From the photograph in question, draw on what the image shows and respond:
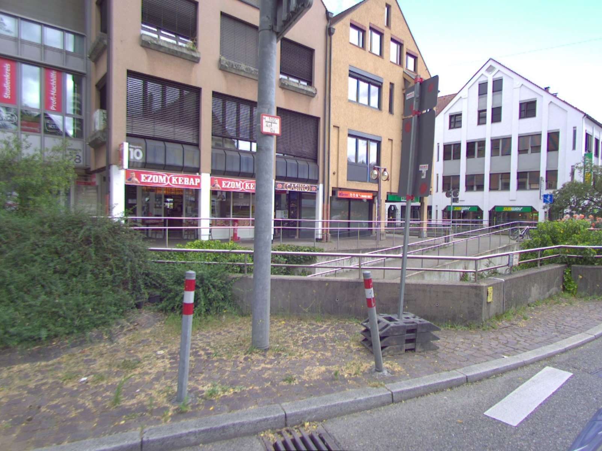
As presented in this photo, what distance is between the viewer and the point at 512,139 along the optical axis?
35.4m

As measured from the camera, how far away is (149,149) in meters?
14.3

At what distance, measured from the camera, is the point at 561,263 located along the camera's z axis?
7.19m

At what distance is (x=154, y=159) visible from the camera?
1439 centimetres

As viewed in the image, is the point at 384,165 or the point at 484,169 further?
the point at 484,169

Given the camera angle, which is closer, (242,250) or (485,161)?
(242,250)

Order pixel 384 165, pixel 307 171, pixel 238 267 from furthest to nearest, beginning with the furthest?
pixel 384 165, pixel 307 171, pixel 238 267

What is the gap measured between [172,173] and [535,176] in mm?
33149

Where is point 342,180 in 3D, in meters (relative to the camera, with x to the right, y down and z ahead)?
(2.34, -2.42, 20.72)

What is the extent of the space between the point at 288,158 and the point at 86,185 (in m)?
9.45

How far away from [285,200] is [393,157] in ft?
25.1

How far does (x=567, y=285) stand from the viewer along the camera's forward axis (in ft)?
23.6

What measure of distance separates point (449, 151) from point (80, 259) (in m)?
46.8

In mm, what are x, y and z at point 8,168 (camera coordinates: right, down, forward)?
(-7461, -1396, 9807)

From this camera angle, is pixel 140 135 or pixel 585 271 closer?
pixel 585 271

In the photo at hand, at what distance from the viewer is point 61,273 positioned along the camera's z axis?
4.62 m

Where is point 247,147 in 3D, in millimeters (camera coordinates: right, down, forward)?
(-2540, -3628, 17990)

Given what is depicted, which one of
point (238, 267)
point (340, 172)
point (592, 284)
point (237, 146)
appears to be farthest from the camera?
point (340, 172)

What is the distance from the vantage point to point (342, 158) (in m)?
20.7

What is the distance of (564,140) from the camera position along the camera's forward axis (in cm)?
3230

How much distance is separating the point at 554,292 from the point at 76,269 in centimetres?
782

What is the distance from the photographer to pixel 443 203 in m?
40.5

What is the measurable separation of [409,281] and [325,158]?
7978 millimetres
